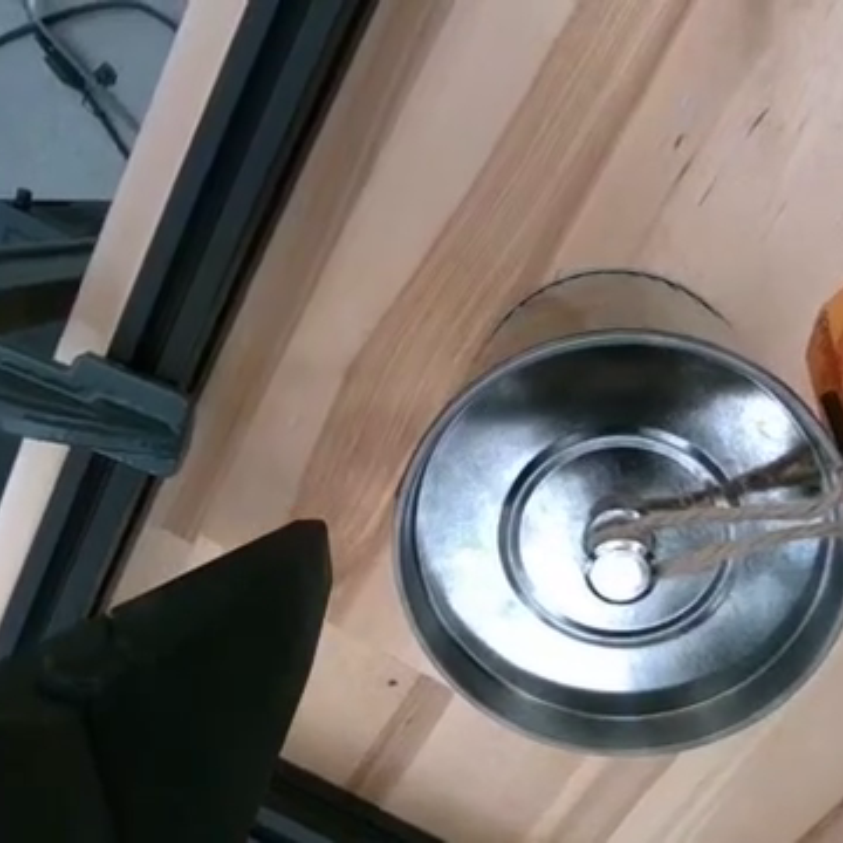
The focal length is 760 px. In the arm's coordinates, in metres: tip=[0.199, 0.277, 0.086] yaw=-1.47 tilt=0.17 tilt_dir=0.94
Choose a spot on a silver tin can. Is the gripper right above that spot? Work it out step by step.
Silver tin can: pixel (614, 413)
Spot straight below the gripper: (607, 538)
Error right in the picture ≈ 0.000 m
Error up in the picture ≈ 0.019 m
Picture right, in the arm's axes = (cos(yaw), sin(yaw)) = (cos(-1.47), sin(-1.47)) = (0.101, -0.995)
Picture up, in the arm's axes = (-sin(yaw), cos(yaw)) = (0.995, 0.101)
Move = error right · picture right + error up · picture up = 0.000 · (0.101, -0.995) + 0.019 · (0.995, 0.101) = (0.019, 0.002) m
Target = tip + move = (0.199, 0.277) + (0.019, 0.002) = (0.218, 0.279) m
Distance to move = √(0.019² + 0.002²) = 0.019 m
Lined up (within 0.02 m)? 0.019 < 0.02, so yes
